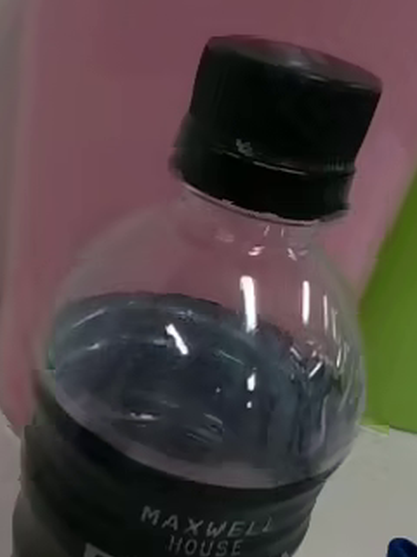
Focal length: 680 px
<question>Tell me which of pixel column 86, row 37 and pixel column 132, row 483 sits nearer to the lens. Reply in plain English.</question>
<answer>Looks like pixel column 132, row 483.</answer>
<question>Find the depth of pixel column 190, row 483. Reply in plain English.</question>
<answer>11.5 cm or so.</answer>
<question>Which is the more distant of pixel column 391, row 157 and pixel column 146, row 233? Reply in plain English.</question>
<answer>pixel column 391, row 157</answer>
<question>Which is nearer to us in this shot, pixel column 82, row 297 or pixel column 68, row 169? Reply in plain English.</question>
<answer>Pretty sure it's pixel column 82, row 297.</answer>
